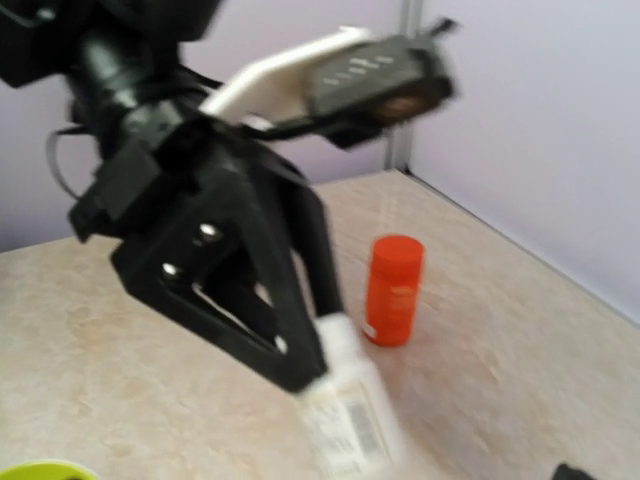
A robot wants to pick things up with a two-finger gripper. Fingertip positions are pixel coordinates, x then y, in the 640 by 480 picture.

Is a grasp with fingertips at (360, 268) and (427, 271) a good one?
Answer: Yes

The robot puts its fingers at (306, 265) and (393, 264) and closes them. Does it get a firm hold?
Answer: No

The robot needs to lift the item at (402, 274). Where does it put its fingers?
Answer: [[358, 269], [430, 279]]

